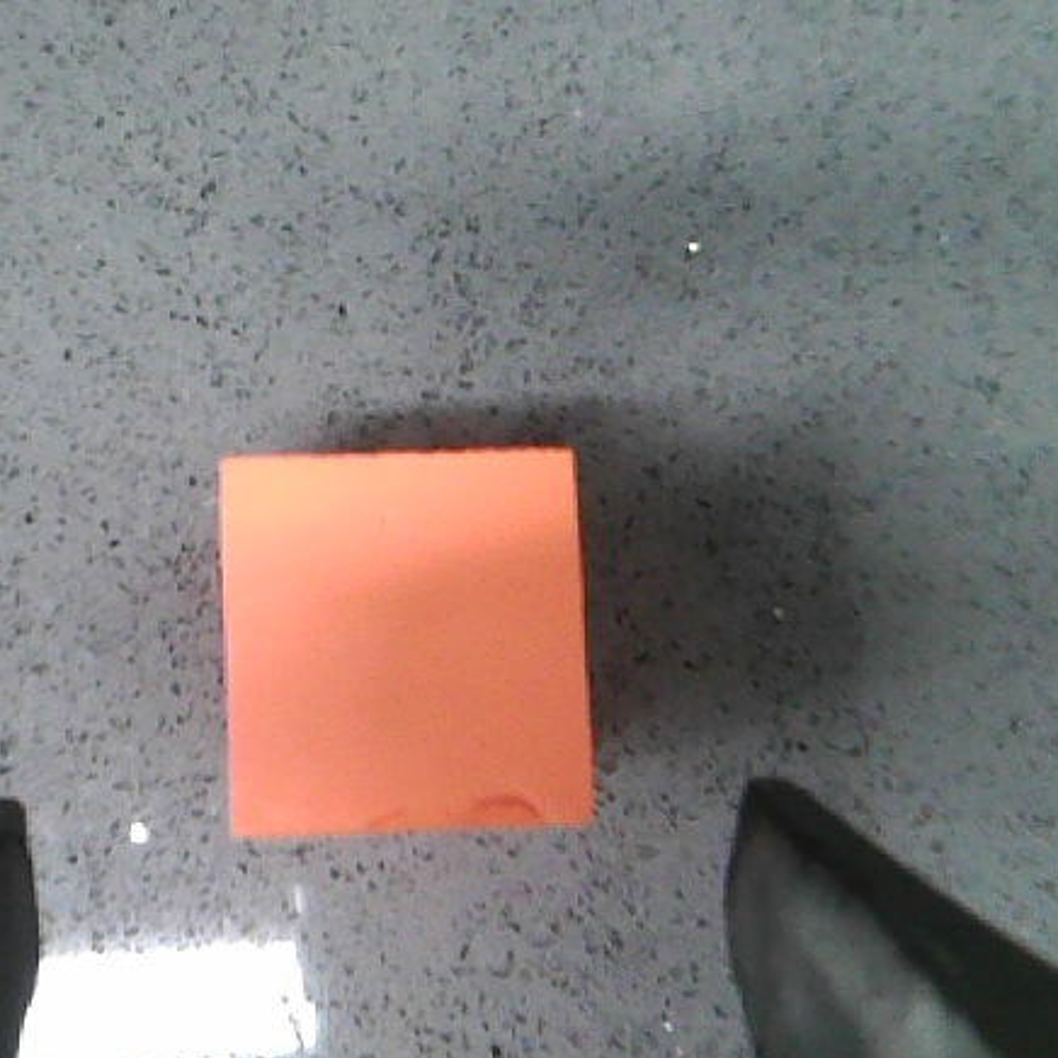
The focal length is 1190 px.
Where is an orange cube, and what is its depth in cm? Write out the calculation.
Location: (406, 644)
Endpoints: (398, 453), (413, 829)
Apparent span = sqrt((413 - 398)^2 + (829 - 453)^2) = 376 px
True span: about 6.2 cm
Depth = focal length * true span / apparent span = 1190 * 6.2 / 376 = 19.6 cm
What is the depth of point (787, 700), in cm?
25.7
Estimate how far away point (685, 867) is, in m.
0.25
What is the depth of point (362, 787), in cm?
19.3
